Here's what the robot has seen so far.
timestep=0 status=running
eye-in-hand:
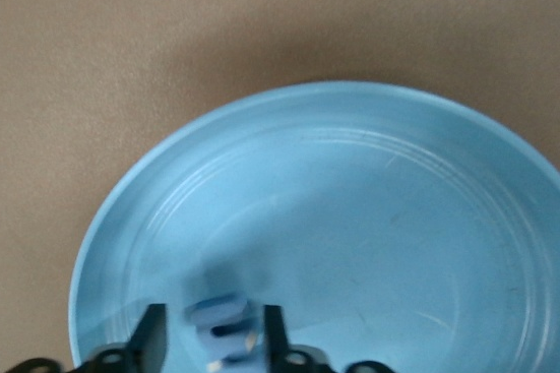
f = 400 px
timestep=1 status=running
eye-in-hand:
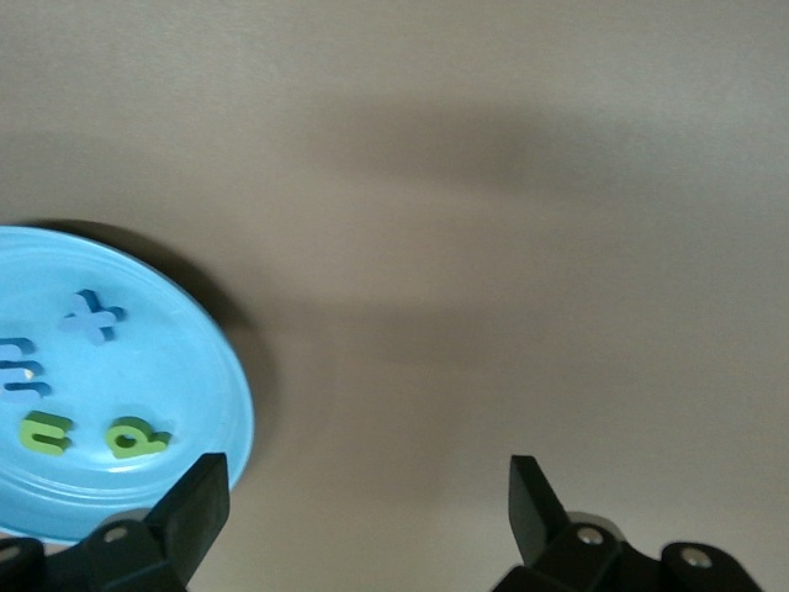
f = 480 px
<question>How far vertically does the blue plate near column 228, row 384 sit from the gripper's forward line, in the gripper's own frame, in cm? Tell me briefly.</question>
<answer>Looks like 0.6 cm up.</answer>
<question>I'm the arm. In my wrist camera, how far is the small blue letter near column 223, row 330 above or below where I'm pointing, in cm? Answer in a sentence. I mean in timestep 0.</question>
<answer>It's 0.3 cm up.</answer>
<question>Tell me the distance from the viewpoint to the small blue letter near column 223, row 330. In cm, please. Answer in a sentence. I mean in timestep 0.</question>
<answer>I'd estimate 16.8 cm.</answer>
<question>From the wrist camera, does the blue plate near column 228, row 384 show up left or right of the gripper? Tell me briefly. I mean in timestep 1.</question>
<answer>Left for the blue plate near column 228, row 384.</answer>
